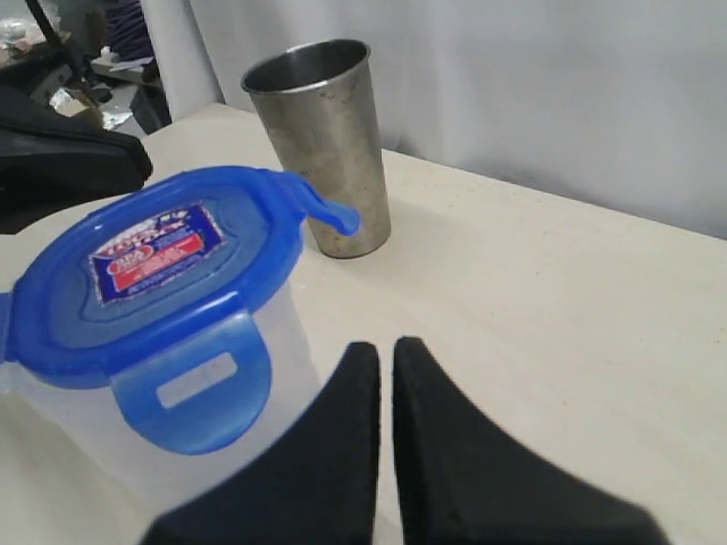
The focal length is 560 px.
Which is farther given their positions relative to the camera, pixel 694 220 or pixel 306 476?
pixel 694 220

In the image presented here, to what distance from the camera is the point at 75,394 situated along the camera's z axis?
14.0cm

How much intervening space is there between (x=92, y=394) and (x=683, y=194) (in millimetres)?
399

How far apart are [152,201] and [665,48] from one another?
1.068 ft

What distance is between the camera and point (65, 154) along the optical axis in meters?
0.23

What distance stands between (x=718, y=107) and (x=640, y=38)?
6.4cm

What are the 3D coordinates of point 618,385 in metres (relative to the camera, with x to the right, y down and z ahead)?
(0.139, 0.074, 0.306)

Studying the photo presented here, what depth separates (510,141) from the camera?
475mm

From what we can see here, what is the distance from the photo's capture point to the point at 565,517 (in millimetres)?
54

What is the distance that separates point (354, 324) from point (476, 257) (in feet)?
0.34

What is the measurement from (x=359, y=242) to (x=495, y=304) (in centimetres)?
11.6

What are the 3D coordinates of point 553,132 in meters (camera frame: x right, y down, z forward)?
(0.150, -0.092, 0.442)

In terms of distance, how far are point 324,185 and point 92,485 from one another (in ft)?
0.75

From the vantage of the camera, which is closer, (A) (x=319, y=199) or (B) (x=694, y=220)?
(A) (x=319, y=199)

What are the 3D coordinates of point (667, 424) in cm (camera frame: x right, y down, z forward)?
(15.2, 8.7, 28.2)

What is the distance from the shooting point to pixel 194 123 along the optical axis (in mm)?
729

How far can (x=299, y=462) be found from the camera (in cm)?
7.0

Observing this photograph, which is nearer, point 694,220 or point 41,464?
point 41,464

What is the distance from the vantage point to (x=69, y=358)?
0.452 feet

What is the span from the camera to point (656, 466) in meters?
0.27

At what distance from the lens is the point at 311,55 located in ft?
1.36

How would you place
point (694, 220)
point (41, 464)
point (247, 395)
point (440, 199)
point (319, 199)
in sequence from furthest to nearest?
1. point (440, 199)
2. point (694, 220)
3. point (41, 464)
4. point (319, 199)
5. point (247, 395)

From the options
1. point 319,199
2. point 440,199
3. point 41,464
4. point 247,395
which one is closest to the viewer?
point 247,395
